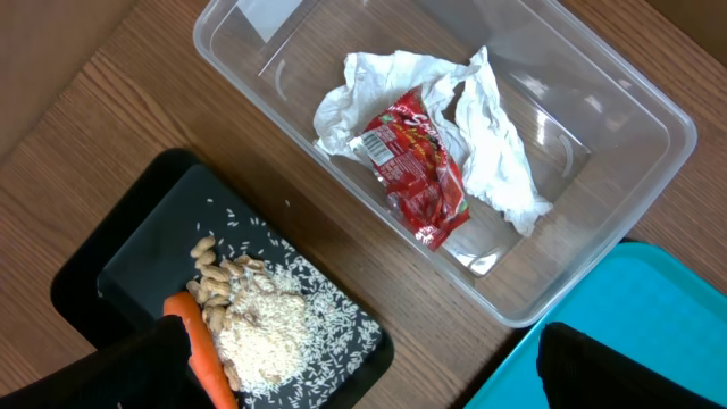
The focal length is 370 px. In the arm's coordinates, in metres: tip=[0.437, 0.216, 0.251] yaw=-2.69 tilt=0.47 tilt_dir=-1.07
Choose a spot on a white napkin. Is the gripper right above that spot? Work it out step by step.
White napkin: at (483, 142)
Going straight down, the gripper lands at: (371, 245)
Error right in the image: about 0.096 m
Error up in the image: about 0.091 m
Image right, in the arm's axes = (cos(yaw), sin(yaw)) = (cos(-2.69), sin(-2.69)) = (-0.900, -0.436)
Image up, in the arm's axes = (-sin(yaw), cos(yaw)) = (0.436, -0.900)
Move = error right * image right + error up * image up = 0.096 * (-0.900, -0.436) + 0.091 * (0.436, -0.900) = (-0.047, -0.124) m
Target = tip + move = (0.437, 0.216) + (-0.047, -0.124) = (0.390, 0.092) m
Distance to move = sqrt((-0.047)^2 + (-0.124)^2) = 0.133 m
Lined up (within 0.02 m)? 0.133 >= 0.02, so no
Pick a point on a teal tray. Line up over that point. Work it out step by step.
Teal tray: at (642, 305)
Going straight down, the gripper lands at: (371, 245)
Error right in the image: about 0.247 m
Error up in the image: about -0.051 m
Image right, in the arm's axes = (cos(yaw), sin(yaw)) = (cos(-2.69), sin(-2.69)) = (-0.900, -0.436)
Image up, in the arm's axes = (-sin(yaw), cos(yaw)) = (0.436, -0.900)
Move = error right * image right + error up * image up = 0.247 * (-0.900, -0.436) + (-0.051) * (0.436, -0.900) = (-0.245, -0.062) m
Target = tip + move = (0.437, 0.216) + (-0.245, -0.062) = (0.192, 0.154) m
Distance to move = sqrt((-0.245)^2 + (-0.062)^2) = 0.253 m
Already lined up (within 0.02 m)? 0.253 >= 0.02, so no
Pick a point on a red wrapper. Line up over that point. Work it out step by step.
Red wrapper: at (400, 141)
Going straight down, the gripper lands at: (371, 245)
Error right in the image: about 0.023 m
Error up in the image: about 0.089 m
Image right, in the arm's axes = (cos(yaw), sin(yaw)) = (cos(-2.69), sin(-2.69)) = (-0.900, -0.436)
Image up, in the arm's axes = (-sin(yaw), cos(yaw)) = (0.436, -0.900)
Move = error right * image right + error up * image up = 0.023 * (-0.900, -0.436) + 0.089 * (0.436, -0.900) = (0.018, -0.090) m
Target = tip + move = (0.437, 0.216) + (0.018, -0.090) = (0.455, 0.126) m
Distance to move = sqrt(0.018^2 + (-0.090)^2) = 0.092 m
Already lined up (within 0.02 m)? 0.092 >= 0.02, so no
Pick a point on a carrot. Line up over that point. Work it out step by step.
Carrot: at (180, 305)
Going straight down, the gripper lands at: (371, 245)
Error right in the image: about -0.172 m
Error up in the image: about -0.054 m
Image right, in the arm's axes = (cos(yaw), sin(yaw)) = (cos(-2.69), sin(-2.69)) = (-0.900, -0.436)
Image up, in the arm's axes = (-sin(yaw), cos(yaw)) = (0.436, -0.900)
Move = error right * image right + error up * image up = -0.172 * (-0.900, -0.436) + (-0.054) * (0.436, -0.900) = (0.131, 0.124) m
Target = tip + move = (0.437, 0.216) + (0.131, 0.124) = (0.568, 0.340) m
Distance to move = sqrt(0.131^2 + 0.124^2) = 0.180 m
Already lined up (within 0.02 m)? 0.180 >= 0.02, so no
